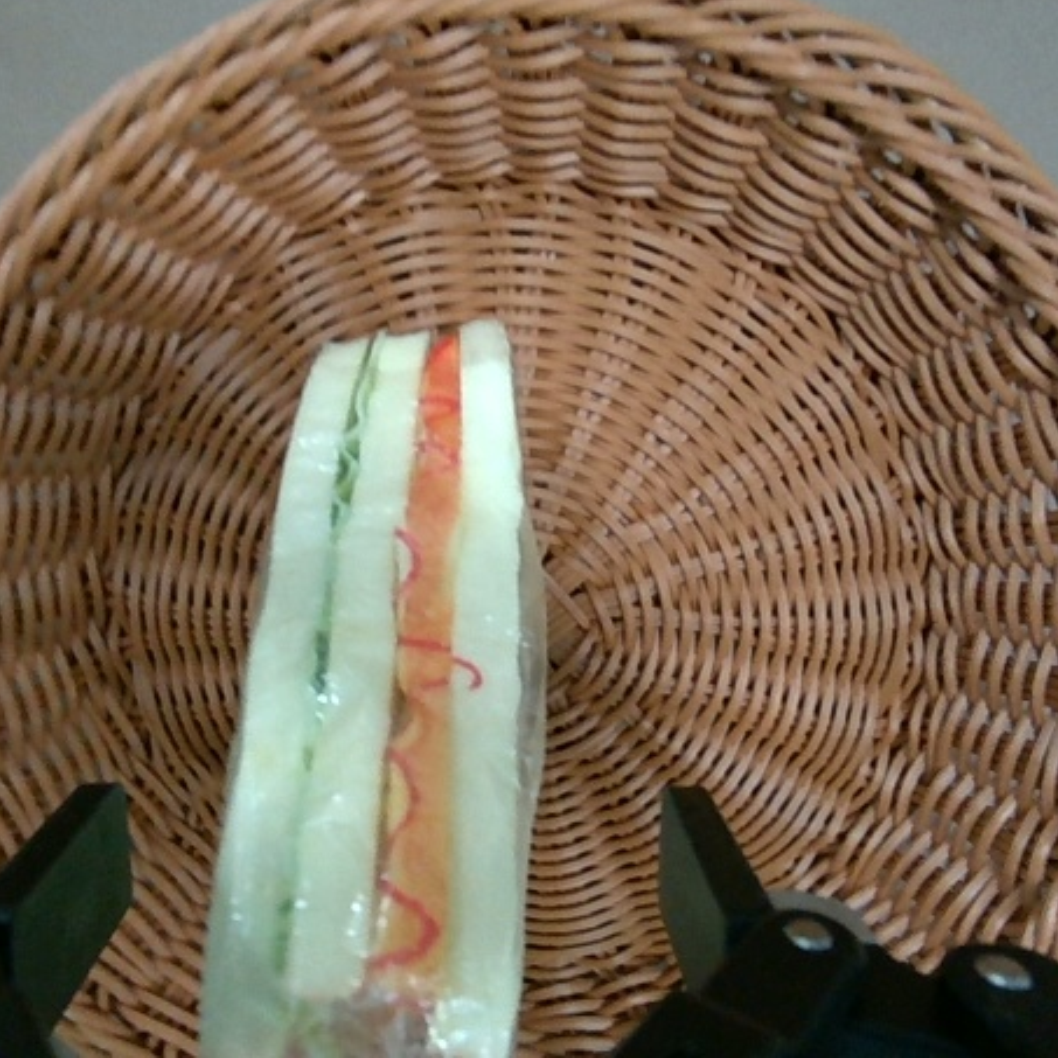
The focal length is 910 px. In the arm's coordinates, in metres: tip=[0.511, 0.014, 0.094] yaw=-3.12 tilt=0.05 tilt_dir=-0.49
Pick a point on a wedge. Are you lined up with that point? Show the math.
Wedge: pixel (393, 708)
Spot straight below the gripper: (401, 799)
Error right in the picture ≈ -0.001 m
Error up in the picture ≈ 0.018 m
Picture right, in the arm's axes = (cos(yaw), sin(yaw)) = (cos(-3.12), sin(-3.12)) = (-1.000, -0.022)
Picture up, in the arm's axes = (-sin(yaw), cos(yaw)) = (0.022, -1.000)
Move = error right × picture right + error up × picture up = -0.001 × (-1.000, -0.022) + 0.018 × (0.022, -1.000) = (0.001, -0.018) m
Target = tip + move = (0.511, 0.014) + (0.001, -0.018) = (0.512, -0.004) m
Length of the move = √(0.001² + (-0.018)²) = 0.018 m
Lined up (within 0.02 m)? 0.018 < 0.02, so yes
